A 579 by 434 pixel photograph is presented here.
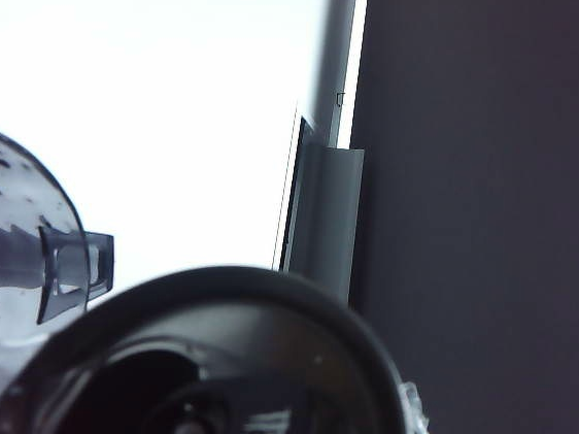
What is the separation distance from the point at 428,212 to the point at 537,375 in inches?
8.06

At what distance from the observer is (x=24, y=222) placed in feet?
0.429

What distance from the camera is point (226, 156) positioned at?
1.260ft

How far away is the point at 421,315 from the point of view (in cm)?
52.8

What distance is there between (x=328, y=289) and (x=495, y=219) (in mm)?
205

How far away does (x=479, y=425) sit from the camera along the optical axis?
477mm

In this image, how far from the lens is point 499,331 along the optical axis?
49.5 centimetres

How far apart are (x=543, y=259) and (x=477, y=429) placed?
0.190 meters

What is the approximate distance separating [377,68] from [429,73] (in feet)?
0.235

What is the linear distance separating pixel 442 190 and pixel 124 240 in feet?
1.314

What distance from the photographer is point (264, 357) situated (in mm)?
67

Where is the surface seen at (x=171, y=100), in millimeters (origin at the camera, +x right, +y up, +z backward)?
(-79, 78, -316)

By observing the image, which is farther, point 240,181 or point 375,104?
point 375,104

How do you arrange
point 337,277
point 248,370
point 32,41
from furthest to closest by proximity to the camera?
point 337,277 → point 32,41 → point 248,370

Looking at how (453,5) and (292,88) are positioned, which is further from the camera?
(453,5)

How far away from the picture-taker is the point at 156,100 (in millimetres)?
301

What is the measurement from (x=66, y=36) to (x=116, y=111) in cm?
4.7

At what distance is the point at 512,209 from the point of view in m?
0.524

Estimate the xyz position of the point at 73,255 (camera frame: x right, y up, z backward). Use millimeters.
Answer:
(-61, -11, -135)

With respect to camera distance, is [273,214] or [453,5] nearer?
[273,214]

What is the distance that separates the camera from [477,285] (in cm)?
51.5

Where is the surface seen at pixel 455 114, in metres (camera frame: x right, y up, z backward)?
(0.207, 0.127, -0.581)

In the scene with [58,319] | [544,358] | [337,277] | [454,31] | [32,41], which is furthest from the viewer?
[454,31]
